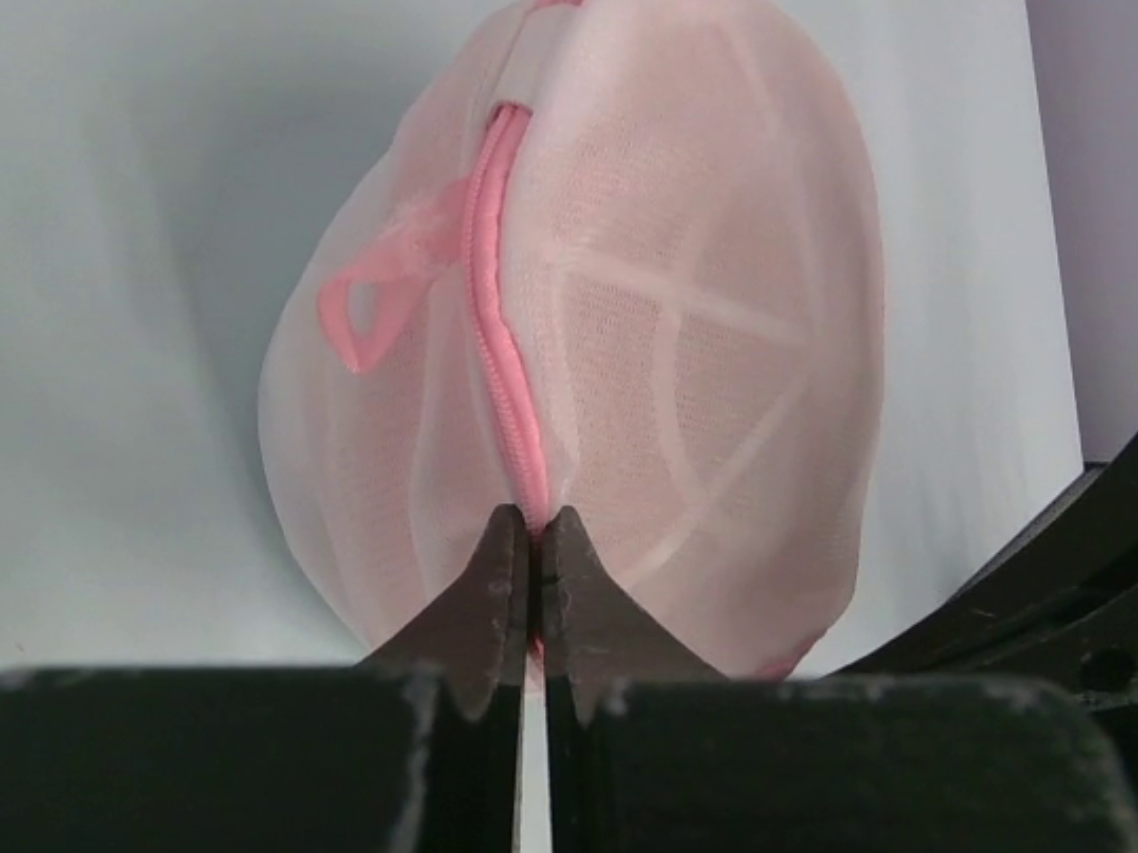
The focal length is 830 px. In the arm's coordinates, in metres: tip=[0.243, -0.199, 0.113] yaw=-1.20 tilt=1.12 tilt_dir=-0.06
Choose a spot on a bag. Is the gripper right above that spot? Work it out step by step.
Bag: at (646, 176)
Going straight down, the gripper lands at: (294, 514)
Error right in the image ≈ 0.021 m
Error up in the image ≈ 0.067 m
Image right, in the arm's axes = (cos(yaw), sin(yaw)) = (cos(-1.20), sin(-1.20)) = (0.362, -0.932)
Image up, in the arm's axes = (-sin(yaw), cos(yaw)) = (0.932, 0.362)
Move = error right × image right + error up × image up = 0.021 × (0.362, -0.932) + 0.067 × (0.932, 0.362) = (0.070, 0.005) m
Target = tip + move = (0.243, -0.199) + (0.070, 0.005) = (0.313, -0.194) m
Length of the move = √(0.070² + 0.005²) = 0.070 m
Lined up (within 0.02 m)? 0.070 ≥ 0.02, so no
